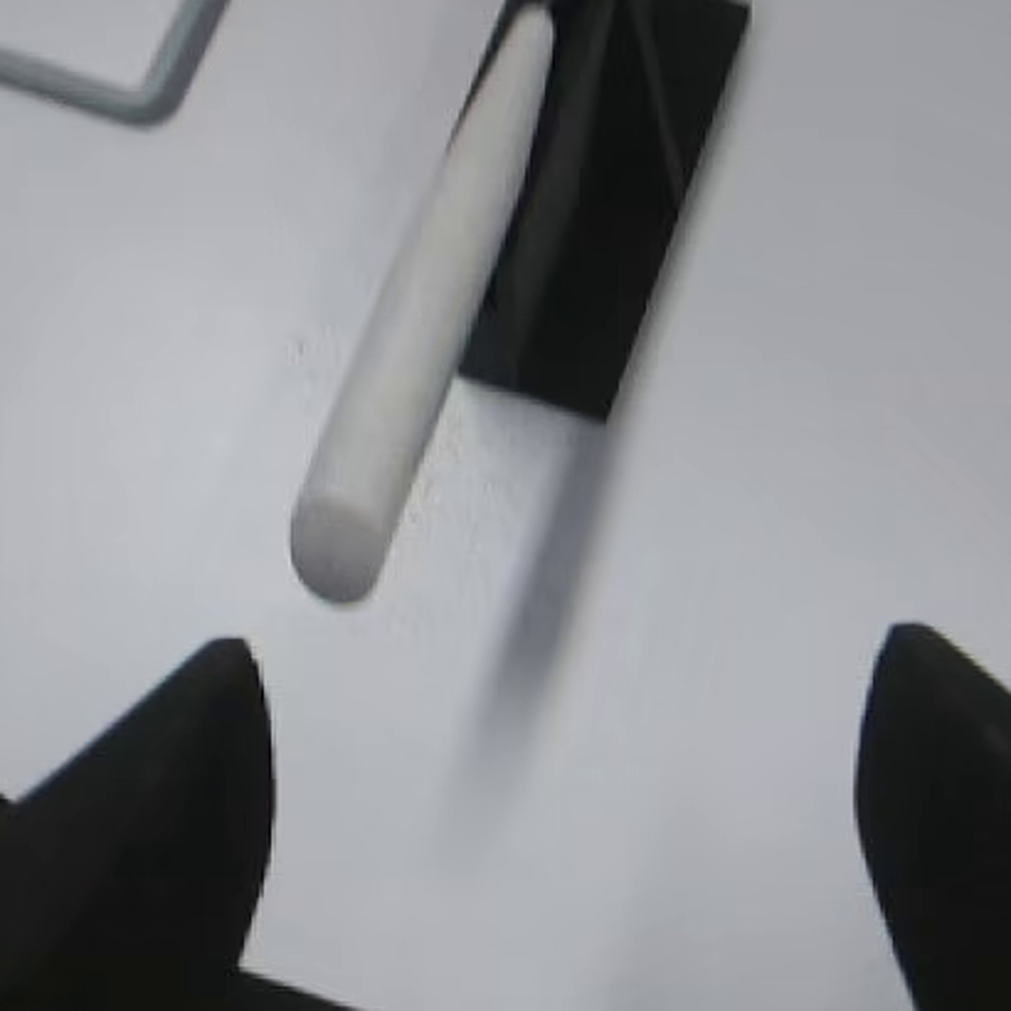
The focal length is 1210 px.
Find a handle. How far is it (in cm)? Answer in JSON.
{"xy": [400, 368], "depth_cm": 22.3}
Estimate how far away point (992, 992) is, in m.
0.09
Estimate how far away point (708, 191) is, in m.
0.39
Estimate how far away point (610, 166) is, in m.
0.38
